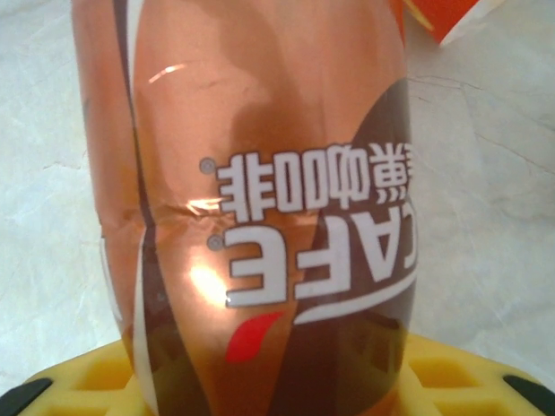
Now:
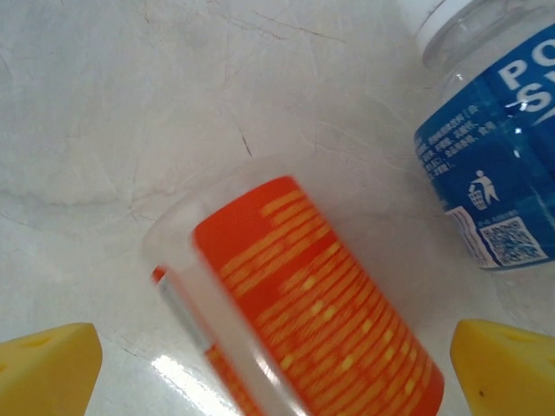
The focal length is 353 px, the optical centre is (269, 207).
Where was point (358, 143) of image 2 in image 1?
out of view
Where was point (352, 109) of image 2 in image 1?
out of view
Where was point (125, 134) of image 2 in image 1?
out of view
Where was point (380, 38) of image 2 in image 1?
out of view
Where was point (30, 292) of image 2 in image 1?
out of view
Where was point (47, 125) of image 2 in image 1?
out of view
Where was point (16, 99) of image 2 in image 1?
out of view
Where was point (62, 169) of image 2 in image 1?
out of view
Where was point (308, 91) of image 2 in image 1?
out of view
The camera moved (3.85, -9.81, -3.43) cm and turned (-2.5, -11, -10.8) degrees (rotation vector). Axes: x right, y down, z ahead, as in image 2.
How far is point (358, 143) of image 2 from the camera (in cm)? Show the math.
Same point in image 1: out of view, so can't triangulate
Depth by eye ≈ 14.7 cm
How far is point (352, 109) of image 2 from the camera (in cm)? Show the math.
Same point in image 1: out of view, so can't triangulate
Depth by eye ≈ 14.8 cm
